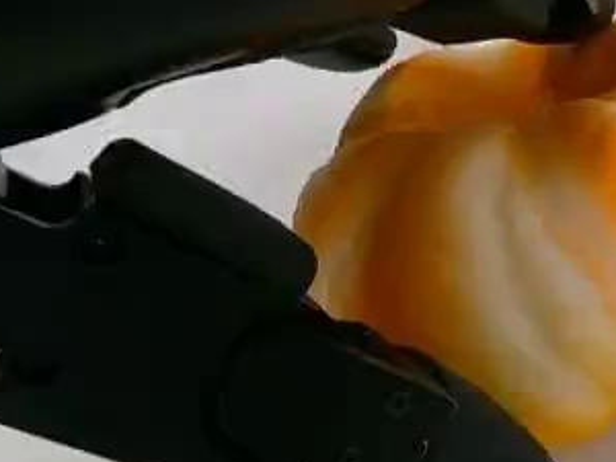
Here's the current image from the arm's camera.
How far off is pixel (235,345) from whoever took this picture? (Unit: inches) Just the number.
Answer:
3.6
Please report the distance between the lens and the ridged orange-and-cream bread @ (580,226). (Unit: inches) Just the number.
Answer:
4.7
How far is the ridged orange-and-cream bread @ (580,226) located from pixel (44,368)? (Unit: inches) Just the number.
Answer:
3.0
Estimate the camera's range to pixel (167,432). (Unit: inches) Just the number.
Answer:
3.6
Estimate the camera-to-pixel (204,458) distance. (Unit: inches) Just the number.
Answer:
3.6
